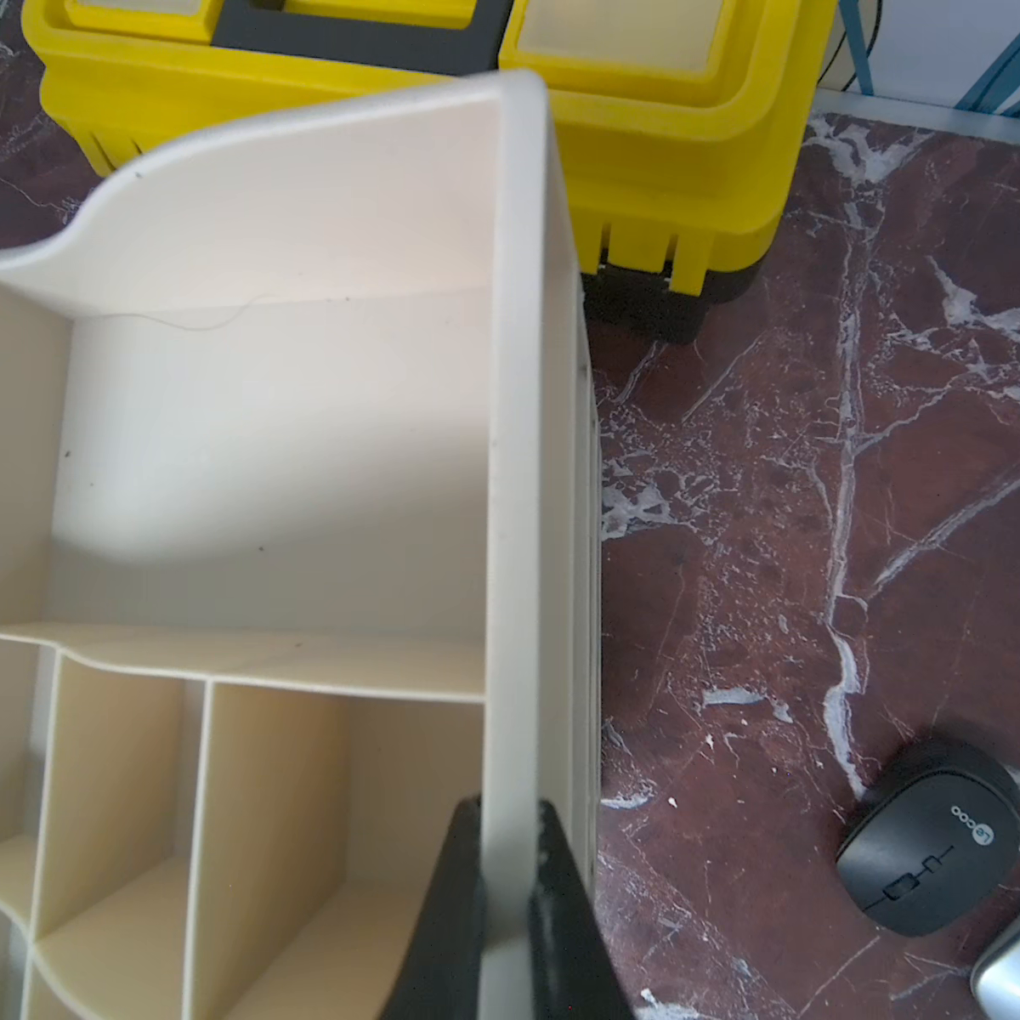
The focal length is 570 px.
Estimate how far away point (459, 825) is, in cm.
8.5
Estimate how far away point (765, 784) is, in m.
0.329
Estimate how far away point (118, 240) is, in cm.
13.7
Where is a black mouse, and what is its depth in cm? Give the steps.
Location: (931, 847)
Endpoints: (867, 915), (996, 761)
Apparent size = sqrt((996 - 867)^2 + (915 - 761)^2) = 201 px
True size ≈ 10.0 cm
Depth = focal length * true size / apparent size = 570 * 10.0 / 201 = 28.4 cm
